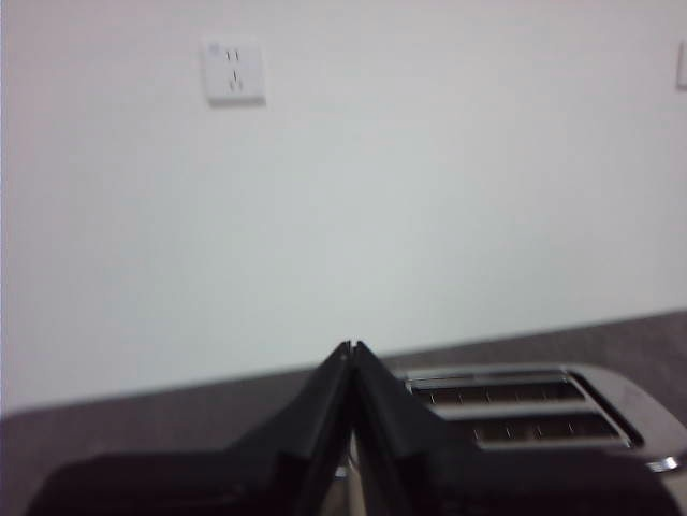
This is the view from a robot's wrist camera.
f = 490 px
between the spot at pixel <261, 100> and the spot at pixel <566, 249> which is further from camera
the spot at pixel <566, 249>
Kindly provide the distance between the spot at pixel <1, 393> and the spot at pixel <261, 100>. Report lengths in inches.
24.0 in
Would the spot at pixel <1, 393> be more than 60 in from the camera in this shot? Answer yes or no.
no
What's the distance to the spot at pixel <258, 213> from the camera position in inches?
31.2 in
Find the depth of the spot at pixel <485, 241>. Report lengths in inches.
35.3 in
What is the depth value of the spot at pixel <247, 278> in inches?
31.9 in
